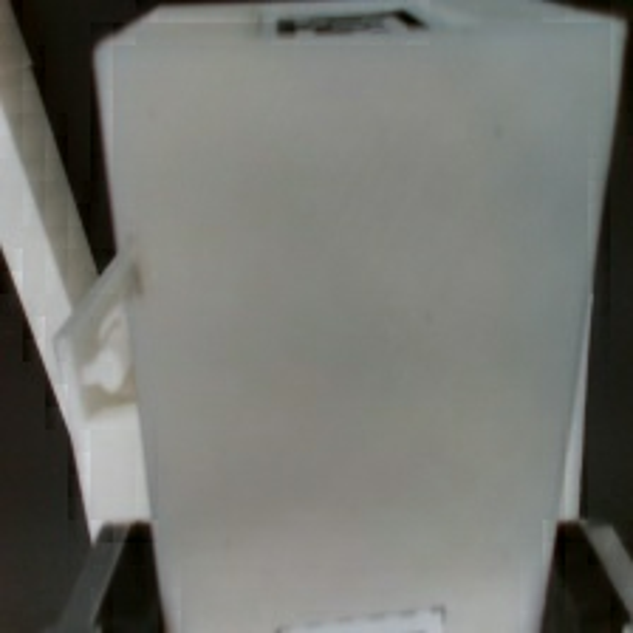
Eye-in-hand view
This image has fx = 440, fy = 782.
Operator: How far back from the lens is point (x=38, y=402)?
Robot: 241 mm
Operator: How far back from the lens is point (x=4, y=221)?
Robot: 201 mm
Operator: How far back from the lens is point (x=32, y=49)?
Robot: 208 mm
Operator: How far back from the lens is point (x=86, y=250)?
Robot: 224 mm
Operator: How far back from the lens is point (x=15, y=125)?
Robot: 197 mm
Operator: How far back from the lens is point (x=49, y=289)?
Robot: 212 mm
